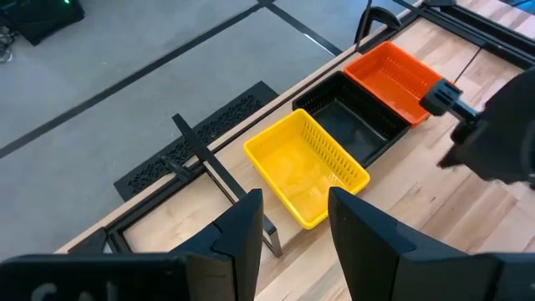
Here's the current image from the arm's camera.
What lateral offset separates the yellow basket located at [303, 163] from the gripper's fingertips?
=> right by 4.5cm
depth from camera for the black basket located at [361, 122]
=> 49.1cm
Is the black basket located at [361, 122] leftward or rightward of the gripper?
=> right
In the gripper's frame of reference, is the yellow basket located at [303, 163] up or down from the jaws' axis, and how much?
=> down by 11.7cm
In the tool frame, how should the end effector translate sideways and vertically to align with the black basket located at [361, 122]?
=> right by 15.4cm; down by 6.0cm
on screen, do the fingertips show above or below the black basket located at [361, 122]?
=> below
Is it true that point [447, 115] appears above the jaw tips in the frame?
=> yes
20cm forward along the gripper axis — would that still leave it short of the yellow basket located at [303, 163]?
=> yes
